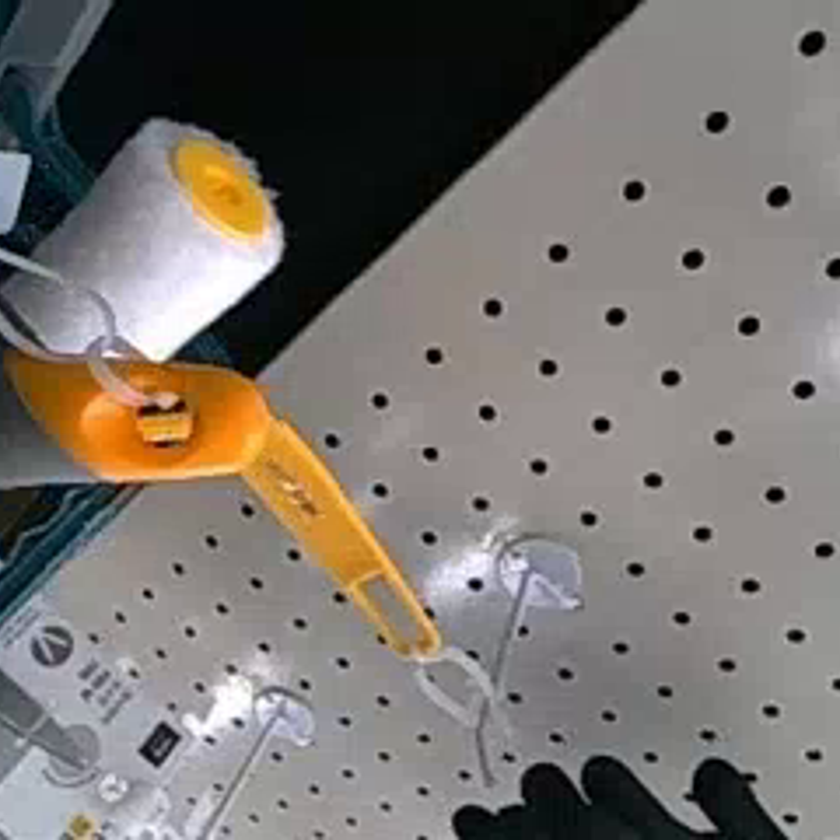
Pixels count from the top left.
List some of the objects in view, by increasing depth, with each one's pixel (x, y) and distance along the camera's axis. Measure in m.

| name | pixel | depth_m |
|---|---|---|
| white paint roller | [176, 229] | 0.162 |
| metal pegboard hook | [537, 572] | 0.303 |
| metal pegboard hook | [285, 715] | 0.392 |

